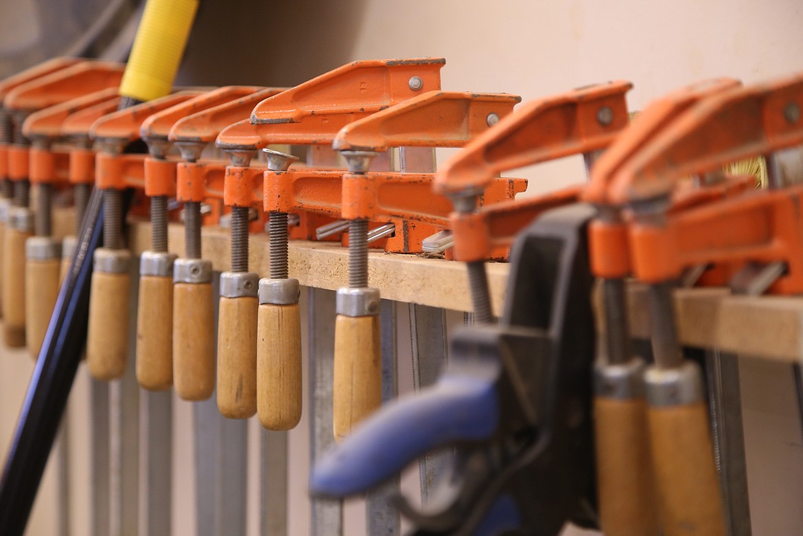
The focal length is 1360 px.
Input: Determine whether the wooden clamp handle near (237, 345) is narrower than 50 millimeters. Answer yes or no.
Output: Yes
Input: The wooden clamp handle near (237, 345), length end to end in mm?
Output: It's about 97 millimeters long.
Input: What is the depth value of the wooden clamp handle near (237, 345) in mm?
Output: Around 906 millimeters.
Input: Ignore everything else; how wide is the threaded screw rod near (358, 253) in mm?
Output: I'd put it at 11 millimeters.
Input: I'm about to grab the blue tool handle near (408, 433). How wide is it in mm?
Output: About 26 millimeters, judging by the image.
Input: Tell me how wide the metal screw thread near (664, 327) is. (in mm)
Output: Roughly 12 millimeters.
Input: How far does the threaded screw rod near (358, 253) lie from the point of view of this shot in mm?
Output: That's 809 millimeters.
